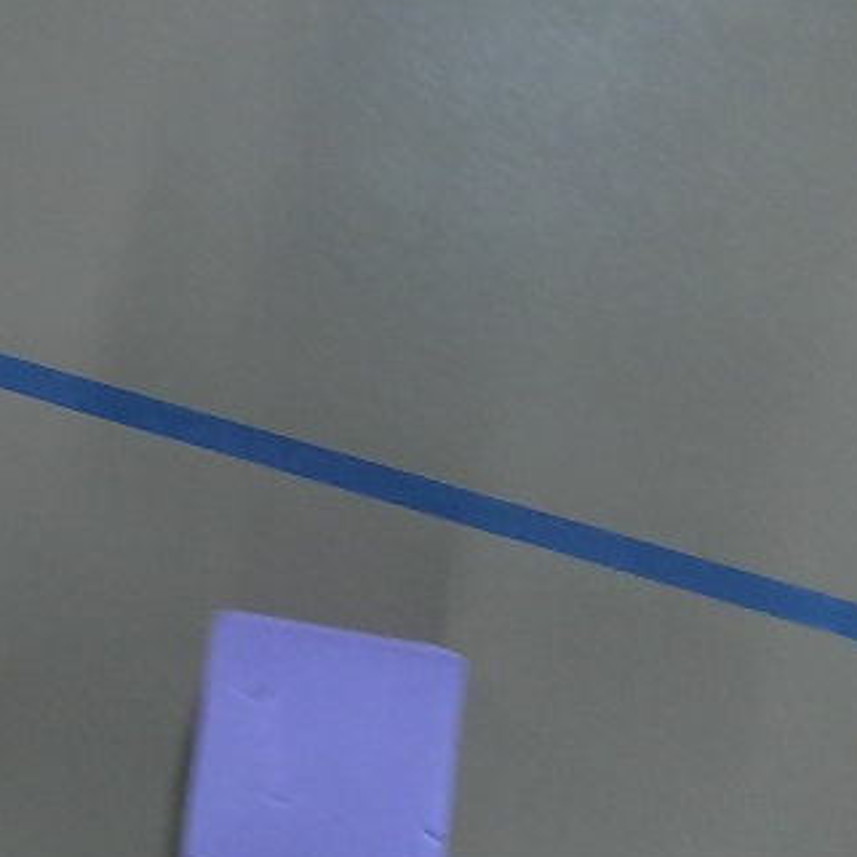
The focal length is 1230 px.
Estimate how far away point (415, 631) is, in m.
0.357
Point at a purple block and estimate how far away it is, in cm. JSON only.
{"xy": [321, 788], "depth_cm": 28.6}
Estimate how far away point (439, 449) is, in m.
0.362
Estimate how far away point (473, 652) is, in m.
0.355
